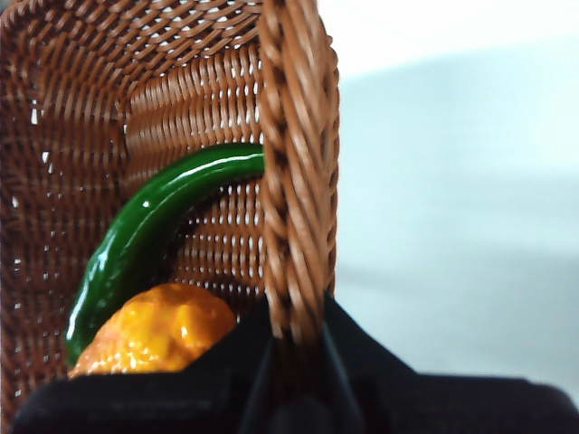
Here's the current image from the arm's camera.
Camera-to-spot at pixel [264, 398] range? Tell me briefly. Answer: The depth of the spot at pixel [264, 398] is 8.8 centimeters.
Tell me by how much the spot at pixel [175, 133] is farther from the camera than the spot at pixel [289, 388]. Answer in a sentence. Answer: Subtracting the depth of the spot at pixel [289, 388] from that of the spot at pixel [175, 133] gives 11.5 centimeters.
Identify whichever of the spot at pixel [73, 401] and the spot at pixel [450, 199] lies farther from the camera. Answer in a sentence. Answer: From the camera's viewpoint, the farther of the spot at pixel [73, 401] and the spot at pixel [450, 199] is the spot at pixel [450, 199].
